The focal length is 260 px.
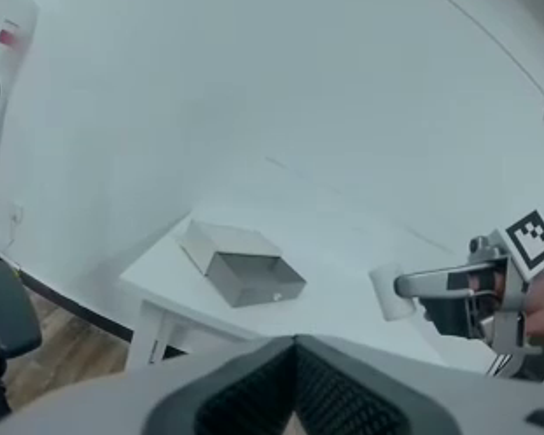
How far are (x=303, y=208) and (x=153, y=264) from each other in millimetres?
633

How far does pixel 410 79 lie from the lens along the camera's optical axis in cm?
93.4

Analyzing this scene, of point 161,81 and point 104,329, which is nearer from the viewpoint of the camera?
point 161,81

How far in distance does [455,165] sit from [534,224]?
1016mm

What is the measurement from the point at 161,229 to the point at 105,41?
794 millimetres

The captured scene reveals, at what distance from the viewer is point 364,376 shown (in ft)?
0.24

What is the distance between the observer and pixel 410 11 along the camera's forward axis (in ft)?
2.84

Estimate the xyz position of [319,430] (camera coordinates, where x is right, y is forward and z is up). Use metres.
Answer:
(0.017, 0.086, -0.083)

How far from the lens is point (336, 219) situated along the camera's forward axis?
41.05 inches

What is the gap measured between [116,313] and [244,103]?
1.06 m

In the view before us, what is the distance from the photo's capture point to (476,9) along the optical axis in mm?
861

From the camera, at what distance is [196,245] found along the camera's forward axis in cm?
62.5

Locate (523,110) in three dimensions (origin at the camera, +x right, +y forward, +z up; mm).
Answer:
(1322, 986, 562)

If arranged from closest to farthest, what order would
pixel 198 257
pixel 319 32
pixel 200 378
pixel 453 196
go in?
pixel 200 378
pixel 198 257
pixel 319 32
pixel 453 196

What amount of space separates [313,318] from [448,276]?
433 mm

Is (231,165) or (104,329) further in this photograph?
(104,329)

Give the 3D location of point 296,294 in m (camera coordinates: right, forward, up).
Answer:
(0.062, 0.668, -0.201)

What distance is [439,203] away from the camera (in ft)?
3.46

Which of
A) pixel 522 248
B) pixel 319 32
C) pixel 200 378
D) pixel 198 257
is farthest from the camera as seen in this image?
pixel 319 32

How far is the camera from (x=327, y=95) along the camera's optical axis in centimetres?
93.6

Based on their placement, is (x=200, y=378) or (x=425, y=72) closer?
(x=200, y=378)

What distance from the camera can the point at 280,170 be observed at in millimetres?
991

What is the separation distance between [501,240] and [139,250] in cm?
112.4
